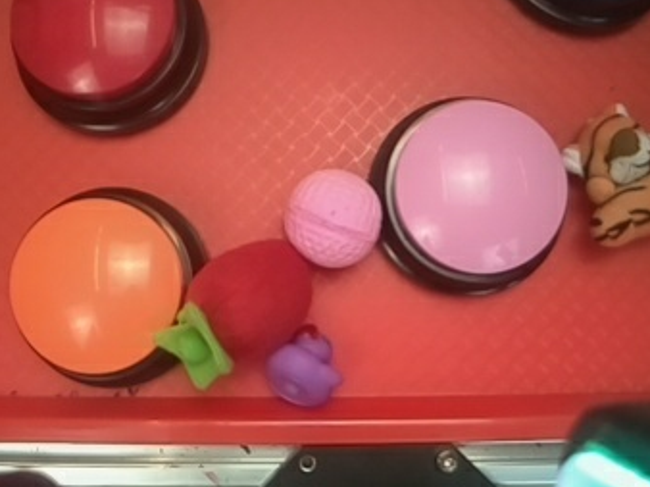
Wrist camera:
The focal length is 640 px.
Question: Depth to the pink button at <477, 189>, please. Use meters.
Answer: It's about 0.255 meters away.

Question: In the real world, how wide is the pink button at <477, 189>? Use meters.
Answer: Close to 0.073 meters.

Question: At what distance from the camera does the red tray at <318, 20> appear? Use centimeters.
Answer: Roughly 29.6 centimeters from the viewpoint.

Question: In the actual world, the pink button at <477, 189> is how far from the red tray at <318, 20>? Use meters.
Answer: approx 0.115 meters

